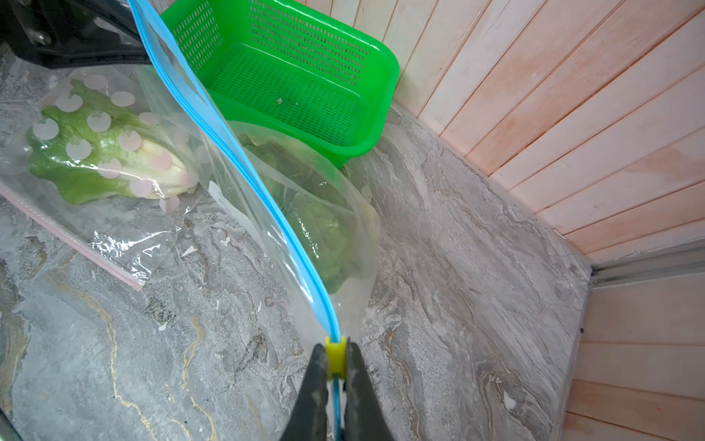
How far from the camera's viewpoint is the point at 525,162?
485 millimetres

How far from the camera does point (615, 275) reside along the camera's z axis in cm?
47.4

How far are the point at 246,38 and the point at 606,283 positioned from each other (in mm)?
859

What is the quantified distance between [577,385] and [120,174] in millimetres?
775

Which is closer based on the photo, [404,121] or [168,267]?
[168,267]

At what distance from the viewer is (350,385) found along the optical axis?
7.2cm

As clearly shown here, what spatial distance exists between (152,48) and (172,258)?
270mm

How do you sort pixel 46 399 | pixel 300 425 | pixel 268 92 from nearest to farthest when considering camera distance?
pixel 300 425
pixel 46 399
pixel 268 92

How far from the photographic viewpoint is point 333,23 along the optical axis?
0.461 metres

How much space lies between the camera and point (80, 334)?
29.6 cm

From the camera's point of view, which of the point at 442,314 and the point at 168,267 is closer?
the point at 168,267

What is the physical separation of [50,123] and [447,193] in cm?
59.9

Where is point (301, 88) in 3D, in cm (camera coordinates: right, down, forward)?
(-7.7, -25.0, 51.3)

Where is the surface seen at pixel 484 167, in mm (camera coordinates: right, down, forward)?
(323, -103, 541)

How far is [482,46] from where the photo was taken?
422mm

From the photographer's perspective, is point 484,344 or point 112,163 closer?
point 112,163

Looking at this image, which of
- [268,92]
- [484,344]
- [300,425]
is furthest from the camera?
[268,92]

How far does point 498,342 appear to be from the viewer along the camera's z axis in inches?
15.35

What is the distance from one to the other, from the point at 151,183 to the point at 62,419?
260 millimetres

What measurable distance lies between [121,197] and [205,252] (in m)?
0.147

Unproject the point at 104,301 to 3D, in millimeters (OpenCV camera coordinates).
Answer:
(-296, 100, 313)

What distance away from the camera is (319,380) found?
2.97 inches

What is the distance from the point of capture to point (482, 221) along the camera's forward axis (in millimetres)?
477
